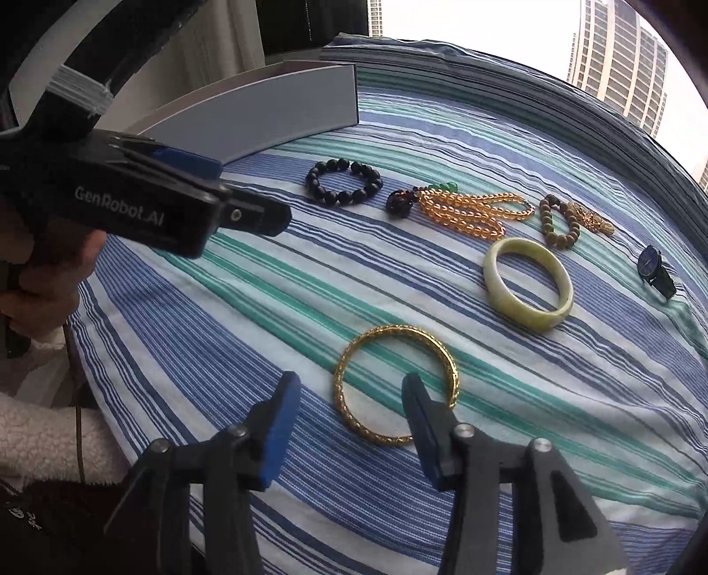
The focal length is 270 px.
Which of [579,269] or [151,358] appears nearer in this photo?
[151,358]

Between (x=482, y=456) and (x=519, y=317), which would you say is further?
(x=519, y=317)

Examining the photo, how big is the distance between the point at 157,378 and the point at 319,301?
0.419 ft

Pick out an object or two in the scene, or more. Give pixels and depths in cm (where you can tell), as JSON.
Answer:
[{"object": "brown bead bracelet", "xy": [560, 221]}, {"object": "grey box", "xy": [266, 115], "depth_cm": 27.8}, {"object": "black bead bracelet", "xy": [343, 184]}, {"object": "gold bangle", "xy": [396, 385]}, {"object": "blue watch", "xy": [657, 270]}, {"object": "amber bead necklace", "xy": [469, 212]}]

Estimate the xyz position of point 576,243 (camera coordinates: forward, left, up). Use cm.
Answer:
(19.6, -22.5, 6.1)

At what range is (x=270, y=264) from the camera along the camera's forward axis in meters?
0.195

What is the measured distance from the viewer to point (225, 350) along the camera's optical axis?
0.520 ft

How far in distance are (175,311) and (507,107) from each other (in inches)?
26.34

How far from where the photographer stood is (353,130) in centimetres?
33.3

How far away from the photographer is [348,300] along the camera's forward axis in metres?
0.174

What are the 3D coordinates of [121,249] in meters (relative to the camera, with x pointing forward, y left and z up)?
(0.232, 0.270, 0.066)

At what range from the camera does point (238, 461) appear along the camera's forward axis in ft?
0.220

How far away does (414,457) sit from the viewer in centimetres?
11.9

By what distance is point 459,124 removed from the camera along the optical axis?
0.351 m

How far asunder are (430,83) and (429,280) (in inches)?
22.42

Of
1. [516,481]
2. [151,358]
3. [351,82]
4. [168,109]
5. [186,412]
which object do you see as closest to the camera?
[516,481]

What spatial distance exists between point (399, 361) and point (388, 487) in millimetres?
71

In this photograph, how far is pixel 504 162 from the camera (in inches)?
10.83
